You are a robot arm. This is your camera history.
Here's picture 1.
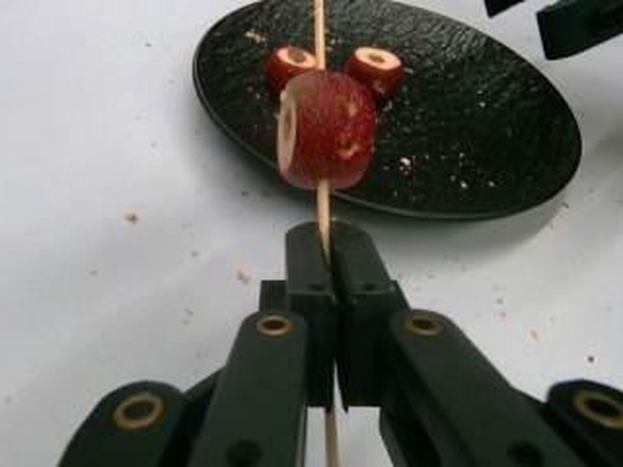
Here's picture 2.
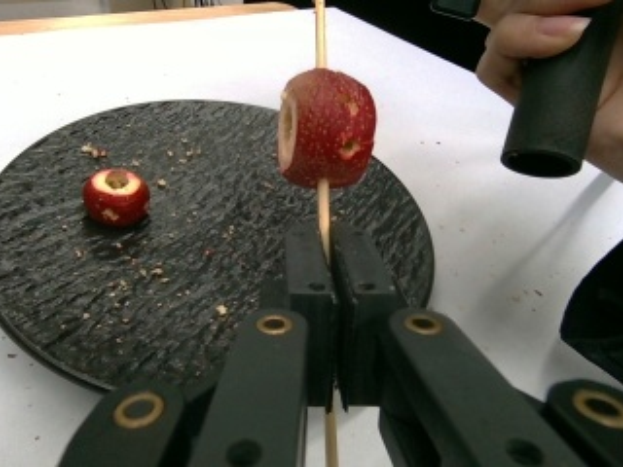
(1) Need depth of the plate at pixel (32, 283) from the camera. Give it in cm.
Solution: roughly 15.2cm
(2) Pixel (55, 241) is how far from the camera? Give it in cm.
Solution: roughly 17.4cm
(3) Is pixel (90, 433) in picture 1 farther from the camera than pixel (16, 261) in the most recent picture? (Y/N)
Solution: N
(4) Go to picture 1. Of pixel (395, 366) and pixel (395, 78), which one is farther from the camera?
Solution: pixel (395, 78)
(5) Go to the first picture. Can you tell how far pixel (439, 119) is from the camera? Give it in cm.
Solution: roughly 24.3cm
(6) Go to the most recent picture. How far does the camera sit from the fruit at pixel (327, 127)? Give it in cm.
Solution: roughly 8.4cm
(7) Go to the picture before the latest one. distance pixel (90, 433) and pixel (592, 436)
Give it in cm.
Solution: roughly 6.2cm
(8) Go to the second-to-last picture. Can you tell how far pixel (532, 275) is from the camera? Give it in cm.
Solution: roughly 19.2cm
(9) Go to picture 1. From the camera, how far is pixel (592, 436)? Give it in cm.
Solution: roughly 5.4cm
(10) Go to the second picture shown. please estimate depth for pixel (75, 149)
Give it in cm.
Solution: roughly 21.7cm
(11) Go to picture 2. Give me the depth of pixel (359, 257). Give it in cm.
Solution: roughly 8.7cm
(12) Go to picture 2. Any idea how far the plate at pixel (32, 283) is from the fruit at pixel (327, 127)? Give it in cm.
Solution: roughly 13.5cm
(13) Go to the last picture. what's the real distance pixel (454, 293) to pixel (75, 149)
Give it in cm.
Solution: roughly 21.4cm
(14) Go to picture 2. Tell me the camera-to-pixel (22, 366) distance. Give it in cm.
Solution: roughly 14.8cm
